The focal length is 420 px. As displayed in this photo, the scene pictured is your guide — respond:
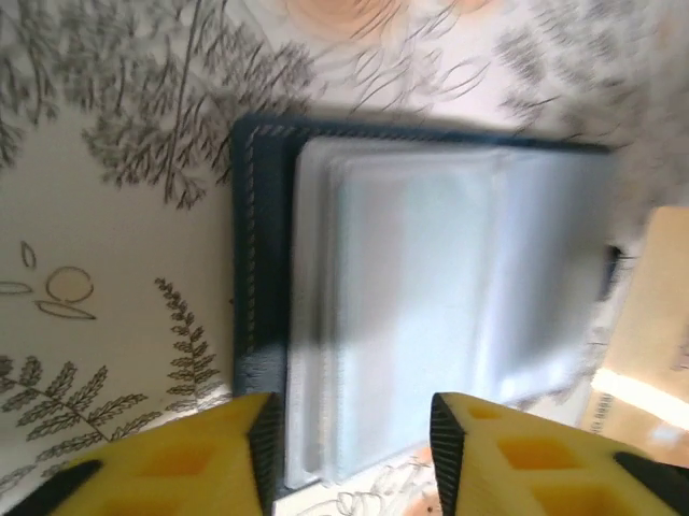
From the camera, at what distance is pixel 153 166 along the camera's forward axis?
0.08 metres

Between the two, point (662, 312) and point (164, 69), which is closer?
point (164, 69)

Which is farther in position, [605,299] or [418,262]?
[605,299]

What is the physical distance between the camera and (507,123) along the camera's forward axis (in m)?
0.14

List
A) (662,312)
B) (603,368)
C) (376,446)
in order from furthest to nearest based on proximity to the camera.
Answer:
(662,312)
(603,368)
(376,446)

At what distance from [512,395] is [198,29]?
0.524 ft

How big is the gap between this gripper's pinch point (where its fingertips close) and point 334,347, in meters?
0.02

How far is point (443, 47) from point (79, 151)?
0.09 meters

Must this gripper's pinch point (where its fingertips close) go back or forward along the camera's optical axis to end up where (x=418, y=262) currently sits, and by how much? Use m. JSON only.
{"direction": "forward", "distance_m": 0.022}

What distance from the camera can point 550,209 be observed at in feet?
0.48

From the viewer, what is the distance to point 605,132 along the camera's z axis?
0.17m

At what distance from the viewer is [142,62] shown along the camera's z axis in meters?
0.08

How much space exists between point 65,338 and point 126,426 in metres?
0.03

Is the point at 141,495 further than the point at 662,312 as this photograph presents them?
No

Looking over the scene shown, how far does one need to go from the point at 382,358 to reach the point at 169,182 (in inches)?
2.83

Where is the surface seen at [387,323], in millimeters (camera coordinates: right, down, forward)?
(11, 18, 115)

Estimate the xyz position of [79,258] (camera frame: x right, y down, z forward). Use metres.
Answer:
(-0.051, 0.000, 0.079)

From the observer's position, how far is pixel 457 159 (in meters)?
0.12

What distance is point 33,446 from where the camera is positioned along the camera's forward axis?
0.08 m

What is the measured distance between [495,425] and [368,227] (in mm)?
53

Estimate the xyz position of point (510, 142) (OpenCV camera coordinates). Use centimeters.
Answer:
(5.4, -3.9, 13.8)

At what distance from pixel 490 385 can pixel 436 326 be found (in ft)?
0.15

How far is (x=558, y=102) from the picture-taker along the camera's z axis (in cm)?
14.7

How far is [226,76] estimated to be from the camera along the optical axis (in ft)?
0.28

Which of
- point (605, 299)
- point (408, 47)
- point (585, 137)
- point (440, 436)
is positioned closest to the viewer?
point (440, 436)

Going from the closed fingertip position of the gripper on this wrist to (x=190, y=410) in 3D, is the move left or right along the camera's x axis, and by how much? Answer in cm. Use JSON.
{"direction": "left", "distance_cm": 4.0}

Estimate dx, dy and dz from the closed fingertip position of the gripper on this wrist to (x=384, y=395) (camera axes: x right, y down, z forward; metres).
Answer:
(0.009, 0.006, 0.030)
